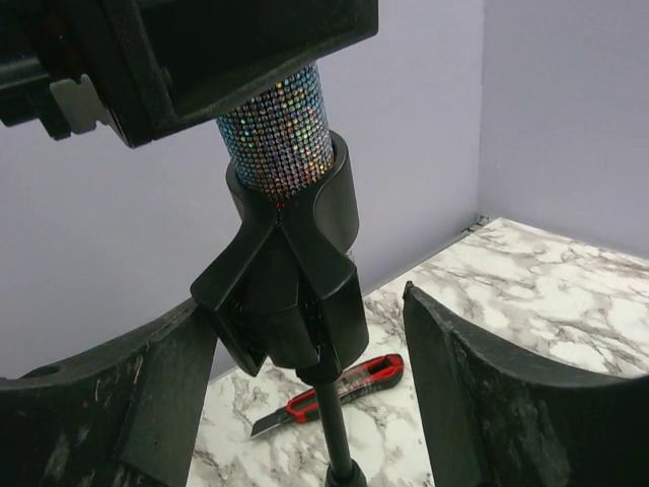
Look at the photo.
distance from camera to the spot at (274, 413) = 42.5 cm.
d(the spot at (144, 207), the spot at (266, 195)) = 32.7 cm.
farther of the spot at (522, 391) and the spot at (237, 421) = The spot at (237, 421).
